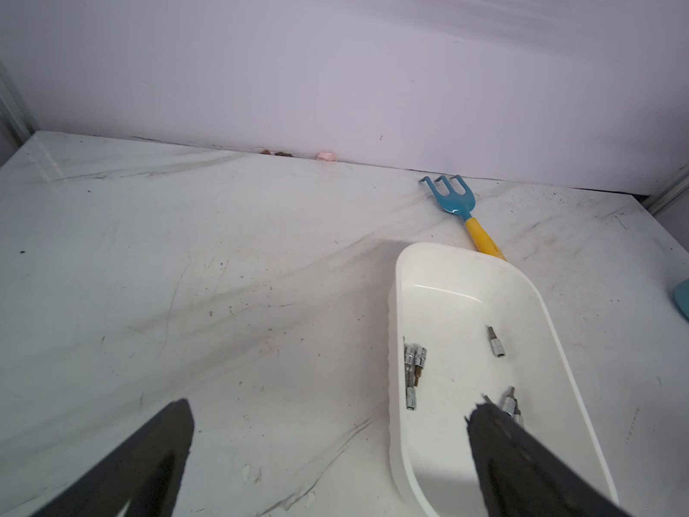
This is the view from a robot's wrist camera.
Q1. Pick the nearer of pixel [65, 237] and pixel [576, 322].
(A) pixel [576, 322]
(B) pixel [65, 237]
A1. B

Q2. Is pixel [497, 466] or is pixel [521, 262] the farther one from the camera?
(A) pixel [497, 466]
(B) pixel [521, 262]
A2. B

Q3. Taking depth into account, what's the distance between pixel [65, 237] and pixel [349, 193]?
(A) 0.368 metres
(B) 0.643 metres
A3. A

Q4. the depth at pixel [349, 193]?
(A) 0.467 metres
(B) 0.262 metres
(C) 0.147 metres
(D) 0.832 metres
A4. A

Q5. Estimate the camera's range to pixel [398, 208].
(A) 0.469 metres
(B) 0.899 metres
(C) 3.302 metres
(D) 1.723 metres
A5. A

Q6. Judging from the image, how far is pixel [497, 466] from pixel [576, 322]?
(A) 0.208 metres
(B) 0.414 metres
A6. B

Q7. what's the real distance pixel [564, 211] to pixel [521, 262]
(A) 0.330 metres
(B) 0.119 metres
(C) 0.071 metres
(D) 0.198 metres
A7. D

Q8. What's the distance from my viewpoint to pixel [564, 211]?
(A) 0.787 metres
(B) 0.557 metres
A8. B

